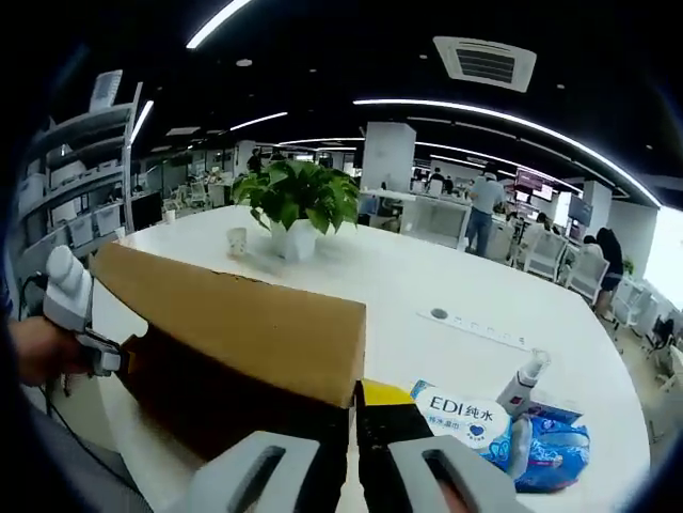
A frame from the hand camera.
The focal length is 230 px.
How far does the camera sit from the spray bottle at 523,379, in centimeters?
19.5 cm

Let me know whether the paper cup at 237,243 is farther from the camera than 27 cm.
yes

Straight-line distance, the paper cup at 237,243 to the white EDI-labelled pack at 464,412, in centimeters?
71.1 cm

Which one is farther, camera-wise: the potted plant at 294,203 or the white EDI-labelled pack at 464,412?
the potted plant

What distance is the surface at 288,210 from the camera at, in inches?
20.0 in

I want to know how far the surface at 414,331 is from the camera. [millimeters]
415 mm

